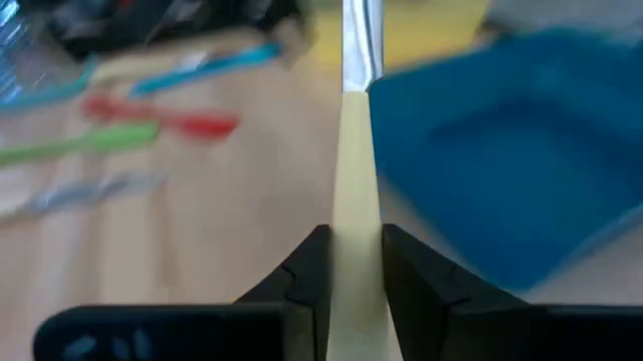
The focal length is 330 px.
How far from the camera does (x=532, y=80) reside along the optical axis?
0.357m

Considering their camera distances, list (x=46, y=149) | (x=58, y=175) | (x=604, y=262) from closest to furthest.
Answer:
(x=604, y=262)
(x=58, y=175)
(x=46, y=149)

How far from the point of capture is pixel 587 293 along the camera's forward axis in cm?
19.7

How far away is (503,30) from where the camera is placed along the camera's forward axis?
1.563 ft

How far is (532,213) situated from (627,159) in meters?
0.122

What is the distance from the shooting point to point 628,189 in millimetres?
258

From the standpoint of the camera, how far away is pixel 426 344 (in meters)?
0.069

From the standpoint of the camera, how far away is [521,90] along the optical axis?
0.360 m

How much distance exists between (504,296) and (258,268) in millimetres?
181

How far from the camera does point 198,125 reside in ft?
1.154

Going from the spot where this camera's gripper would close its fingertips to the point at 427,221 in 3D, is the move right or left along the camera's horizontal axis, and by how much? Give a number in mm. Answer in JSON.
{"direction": "right", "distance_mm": 66}

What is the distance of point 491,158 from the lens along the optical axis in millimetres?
292

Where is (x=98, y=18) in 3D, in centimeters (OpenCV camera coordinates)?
(-34.2, -25.0, 48.9)

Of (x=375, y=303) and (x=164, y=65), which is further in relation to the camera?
(x=164, y=65)

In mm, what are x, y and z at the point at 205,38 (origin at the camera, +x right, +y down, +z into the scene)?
(-203, -247, 552)

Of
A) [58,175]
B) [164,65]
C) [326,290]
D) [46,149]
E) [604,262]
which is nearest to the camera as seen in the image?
[326,290]

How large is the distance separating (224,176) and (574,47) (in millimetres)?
363

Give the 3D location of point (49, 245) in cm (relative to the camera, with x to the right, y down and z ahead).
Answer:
(-20.5, 4.6, 24.0)

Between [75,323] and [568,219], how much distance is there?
0.951 feet

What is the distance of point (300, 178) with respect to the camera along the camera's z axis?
0.284 metres

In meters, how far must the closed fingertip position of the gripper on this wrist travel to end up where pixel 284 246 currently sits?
0.132

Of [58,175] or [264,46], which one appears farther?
[264,46]

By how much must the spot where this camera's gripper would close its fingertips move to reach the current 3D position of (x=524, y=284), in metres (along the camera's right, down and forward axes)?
(0.114, 0.044, 0.091)

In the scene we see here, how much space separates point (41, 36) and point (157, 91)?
0.495ft

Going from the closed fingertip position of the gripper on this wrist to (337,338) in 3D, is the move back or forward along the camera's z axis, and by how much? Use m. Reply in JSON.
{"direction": "back", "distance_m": 0.028}

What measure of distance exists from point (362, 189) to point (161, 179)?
0.787ft

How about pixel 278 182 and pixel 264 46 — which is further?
pixel 264 46
